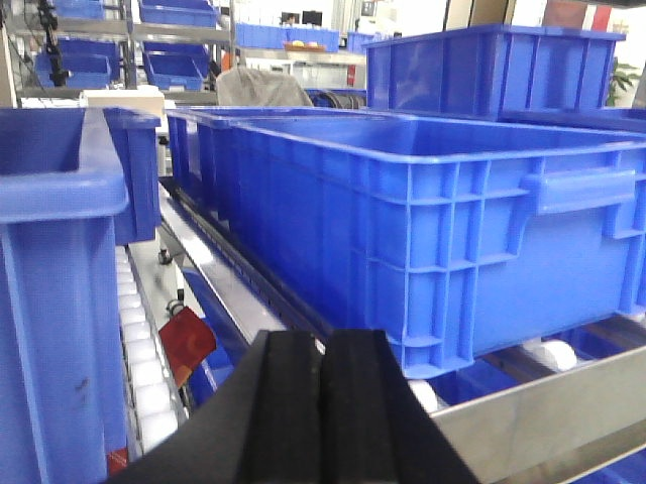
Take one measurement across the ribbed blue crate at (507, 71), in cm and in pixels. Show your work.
Actual span ≈ 52.9 cm
Endpoints: (367, 71), (610, 71)
Span in pixels = 610 − 367 = 243 px
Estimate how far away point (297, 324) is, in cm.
45.4
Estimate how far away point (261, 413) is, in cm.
8.4
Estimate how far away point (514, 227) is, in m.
0.36
